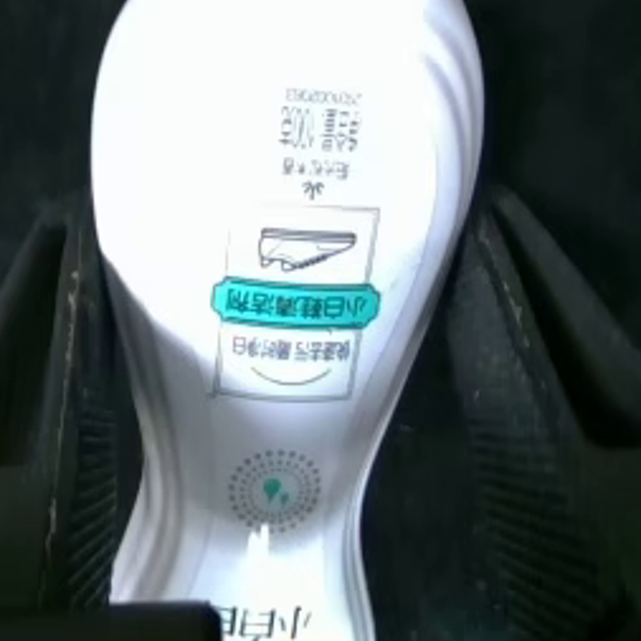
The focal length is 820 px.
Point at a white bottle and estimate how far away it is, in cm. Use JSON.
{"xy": [290, 117], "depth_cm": 9.8}
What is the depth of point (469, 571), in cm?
13.7
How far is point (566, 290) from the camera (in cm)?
9.5
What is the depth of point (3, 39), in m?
0.123
